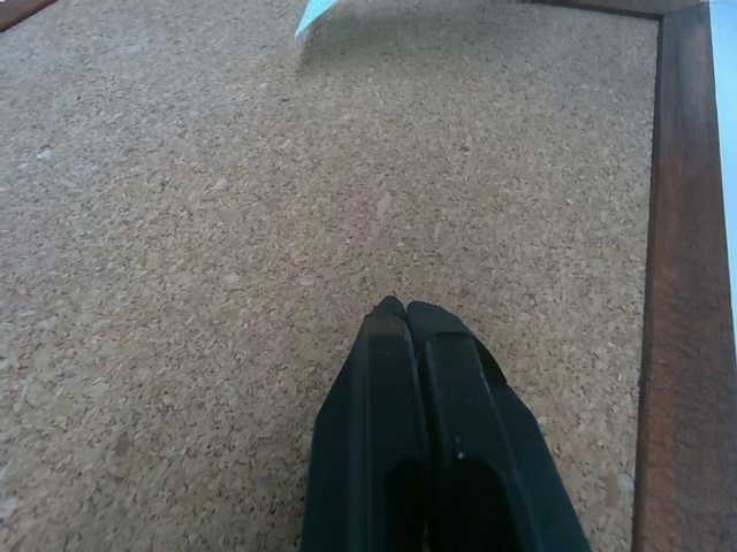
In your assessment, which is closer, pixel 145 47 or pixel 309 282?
pixel 309 282

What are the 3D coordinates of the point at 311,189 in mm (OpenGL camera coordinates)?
(-17, 26, -131)

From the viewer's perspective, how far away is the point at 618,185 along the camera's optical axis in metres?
0.13

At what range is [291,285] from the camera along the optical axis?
11.1cm

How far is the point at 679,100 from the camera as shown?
0.15 m

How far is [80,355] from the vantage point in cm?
10.1

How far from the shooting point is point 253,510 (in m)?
0.08

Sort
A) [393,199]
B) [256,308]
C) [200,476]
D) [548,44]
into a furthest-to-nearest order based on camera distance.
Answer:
[548,44]
[393,199]
[256,308]
[200,476]

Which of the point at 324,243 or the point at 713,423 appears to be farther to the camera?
the point at 324,243

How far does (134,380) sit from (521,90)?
5.95 inches

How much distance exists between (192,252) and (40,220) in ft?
0.16

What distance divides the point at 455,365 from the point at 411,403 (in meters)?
0.01

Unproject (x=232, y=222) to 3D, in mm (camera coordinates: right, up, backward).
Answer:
(-38, 15, -124)

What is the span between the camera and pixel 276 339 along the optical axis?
103 mm

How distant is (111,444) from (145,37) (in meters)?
0.17

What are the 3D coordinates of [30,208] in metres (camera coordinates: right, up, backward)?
(-0.097, 0.020, -0.128)

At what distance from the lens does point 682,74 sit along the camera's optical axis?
16.0 centimetres

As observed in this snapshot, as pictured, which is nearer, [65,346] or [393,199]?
[65,346]

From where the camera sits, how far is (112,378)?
9.8 centimetres

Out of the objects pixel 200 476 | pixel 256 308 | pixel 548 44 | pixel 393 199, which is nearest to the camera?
pixel 200 476

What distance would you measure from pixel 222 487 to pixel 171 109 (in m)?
0.13

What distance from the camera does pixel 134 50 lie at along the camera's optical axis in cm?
18.0

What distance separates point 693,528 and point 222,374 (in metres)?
0.09
